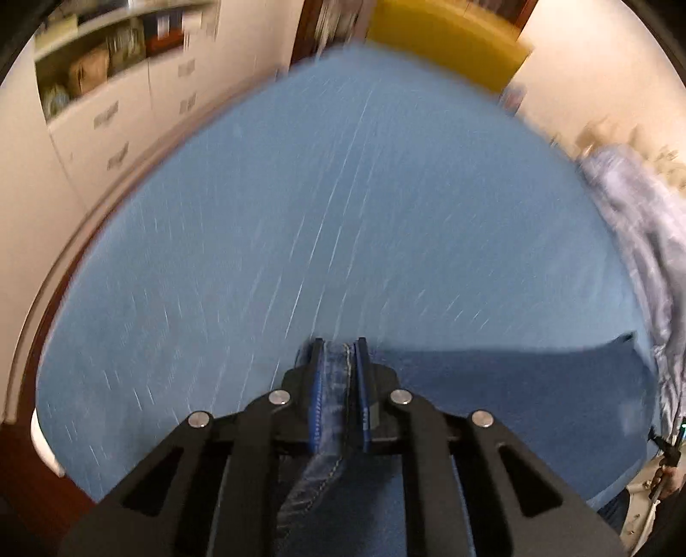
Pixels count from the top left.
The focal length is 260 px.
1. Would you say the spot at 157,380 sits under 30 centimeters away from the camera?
yes
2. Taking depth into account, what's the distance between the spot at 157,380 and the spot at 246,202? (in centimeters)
16.7 centimeters
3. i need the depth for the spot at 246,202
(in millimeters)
223 millimeters
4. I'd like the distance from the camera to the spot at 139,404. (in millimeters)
122 millimeters
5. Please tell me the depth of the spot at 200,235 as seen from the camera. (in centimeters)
19.5 centimeters
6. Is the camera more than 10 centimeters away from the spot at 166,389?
yes
